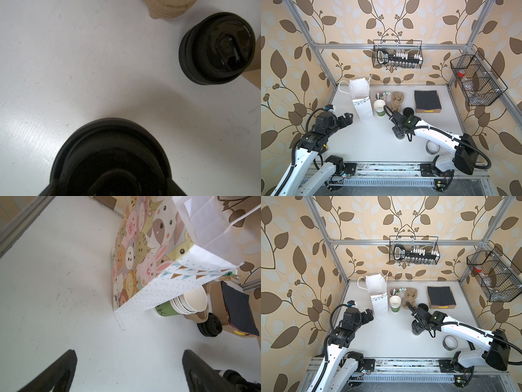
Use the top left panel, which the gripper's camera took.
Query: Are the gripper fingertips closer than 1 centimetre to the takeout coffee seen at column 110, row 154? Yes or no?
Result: No.
